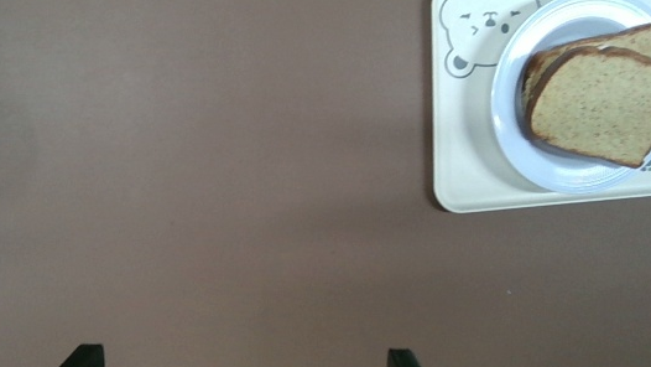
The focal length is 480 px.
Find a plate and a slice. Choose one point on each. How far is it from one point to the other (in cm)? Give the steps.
Plate: pixel (590, 13), depth ≈ 53.4 cm
Slice: pixel (599, 103), depth ≈ 49.2 cm
Difference across the image ≈ 11.1 cm
Depth difference = 53.4 - 49.2 = 4.2 cm
Distance = sqrt(difference across the image^2 + depth difference^2) = sqrt(11.1^2 + 4.2^2) = 11.9 cm
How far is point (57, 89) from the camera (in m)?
0.517
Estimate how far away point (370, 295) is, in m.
0.582
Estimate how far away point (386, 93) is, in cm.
54.3
